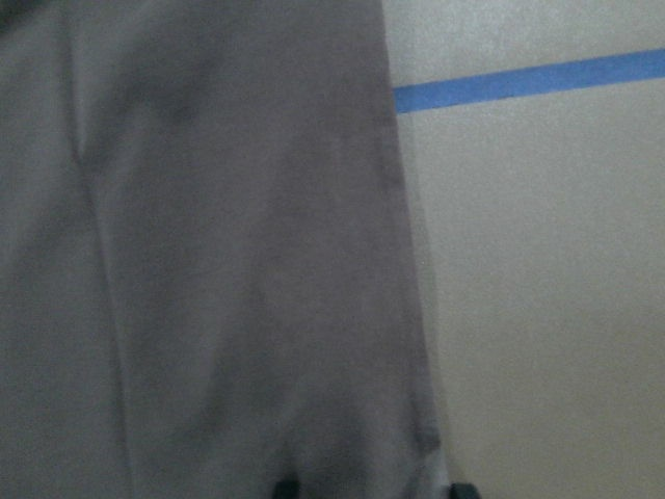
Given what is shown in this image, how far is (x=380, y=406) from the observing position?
0.16m

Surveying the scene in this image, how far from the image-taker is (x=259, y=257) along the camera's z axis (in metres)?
0.17

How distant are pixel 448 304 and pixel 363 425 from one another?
0.162ft

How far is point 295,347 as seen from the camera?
169 millimetres

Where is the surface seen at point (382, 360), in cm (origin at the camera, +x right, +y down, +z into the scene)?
(1.7, 3.8, 16.3)

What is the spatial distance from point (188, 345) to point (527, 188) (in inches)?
5.18

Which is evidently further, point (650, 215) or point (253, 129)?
point (253, 129)

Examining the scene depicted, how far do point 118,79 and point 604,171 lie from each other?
0.18 m

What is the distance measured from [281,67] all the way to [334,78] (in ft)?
0.07

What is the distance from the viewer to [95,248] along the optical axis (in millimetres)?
186

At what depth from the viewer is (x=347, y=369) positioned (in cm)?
16.4

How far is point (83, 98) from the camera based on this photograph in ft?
0.63

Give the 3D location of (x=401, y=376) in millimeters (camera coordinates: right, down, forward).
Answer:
(23, 43, 162)

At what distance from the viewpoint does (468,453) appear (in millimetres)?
155

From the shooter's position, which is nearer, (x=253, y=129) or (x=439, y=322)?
(x=439, y=322)

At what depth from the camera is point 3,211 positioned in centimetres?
19.5

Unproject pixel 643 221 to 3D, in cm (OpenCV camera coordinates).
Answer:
(10.1, -0.8, 15.6)

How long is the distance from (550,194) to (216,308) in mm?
123

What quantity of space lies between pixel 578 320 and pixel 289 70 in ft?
0.44

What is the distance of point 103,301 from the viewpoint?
18.3cm

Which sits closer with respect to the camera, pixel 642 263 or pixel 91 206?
pixel 642 263
